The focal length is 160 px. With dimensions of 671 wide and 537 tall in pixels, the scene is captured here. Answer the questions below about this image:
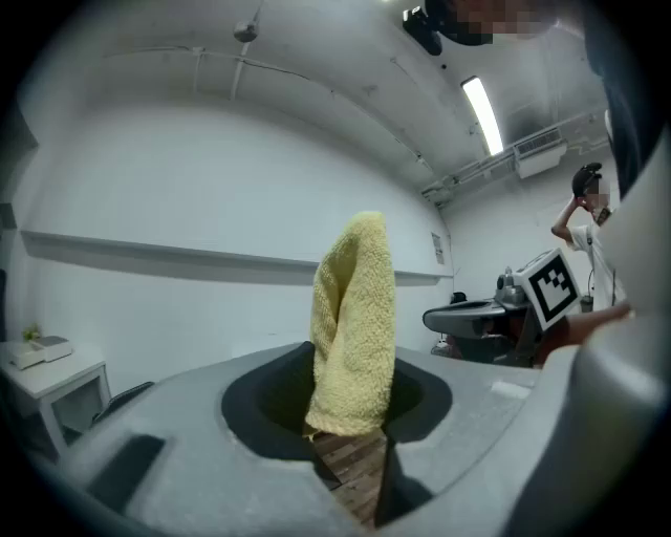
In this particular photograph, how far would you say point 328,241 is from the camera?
1.218 metres

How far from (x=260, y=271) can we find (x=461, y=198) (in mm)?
4007

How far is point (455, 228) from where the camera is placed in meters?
2.903

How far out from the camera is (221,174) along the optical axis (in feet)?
2.763

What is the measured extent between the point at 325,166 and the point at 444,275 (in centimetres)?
255.2

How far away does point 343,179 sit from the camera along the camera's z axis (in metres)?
1.496

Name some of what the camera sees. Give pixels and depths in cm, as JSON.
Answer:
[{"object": "cloth", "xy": [352, 329], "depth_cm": 8.2}]

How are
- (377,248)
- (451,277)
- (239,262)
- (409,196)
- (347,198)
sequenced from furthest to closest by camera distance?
(451,277) → (409,196) → (347,198) → (239,262) → (377,248)

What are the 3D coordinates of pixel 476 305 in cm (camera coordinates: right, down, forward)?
(20.8, 5.9, 18.5)

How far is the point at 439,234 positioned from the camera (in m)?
2.779

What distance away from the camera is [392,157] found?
2008 mm

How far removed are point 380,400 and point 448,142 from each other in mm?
2936

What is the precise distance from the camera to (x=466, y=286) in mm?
2617

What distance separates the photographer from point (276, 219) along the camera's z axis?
1012 millimetres

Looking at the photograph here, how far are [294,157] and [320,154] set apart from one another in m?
0.330

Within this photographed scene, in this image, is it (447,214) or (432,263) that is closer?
(432,263)

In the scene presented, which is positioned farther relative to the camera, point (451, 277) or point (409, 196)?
point (451, 277)

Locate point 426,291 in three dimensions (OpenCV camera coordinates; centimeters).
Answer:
(138.3, 38.2, 222.3)
